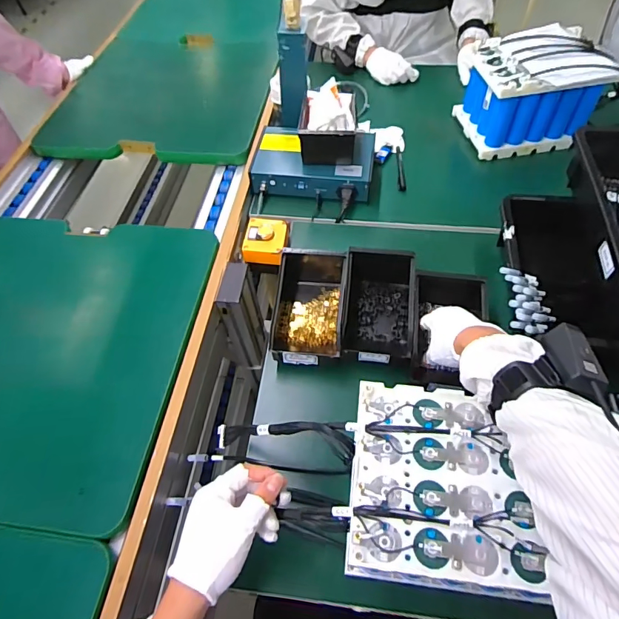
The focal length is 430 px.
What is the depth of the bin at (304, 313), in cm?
67.7
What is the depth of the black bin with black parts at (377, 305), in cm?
66.1
